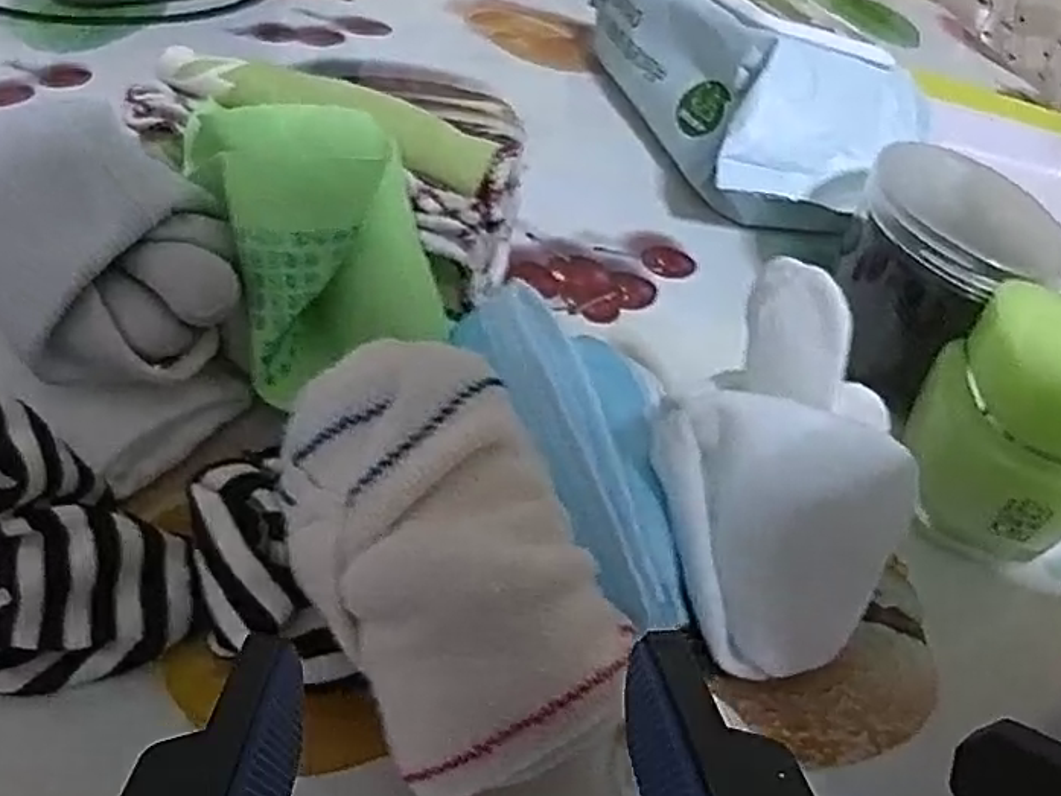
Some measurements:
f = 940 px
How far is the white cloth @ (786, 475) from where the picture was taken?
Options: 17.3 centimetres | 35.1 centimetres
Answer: 17.3 centimetres
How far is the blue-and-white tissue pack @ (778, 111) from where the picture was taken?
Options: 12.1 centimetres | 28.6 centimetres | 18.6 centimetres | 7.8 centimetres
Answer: 28.6 centimetres
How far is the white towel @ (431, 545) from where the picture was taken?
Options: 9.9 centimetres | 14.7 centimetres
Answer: 14.7 centimetres
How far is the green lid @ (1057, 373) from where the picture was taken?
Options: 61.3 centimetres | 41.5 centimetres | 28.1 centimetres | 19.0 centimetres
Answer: 19.0 centimetres
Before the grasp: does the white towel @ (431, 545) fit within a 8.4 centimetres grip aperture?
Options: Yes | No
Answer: Yes
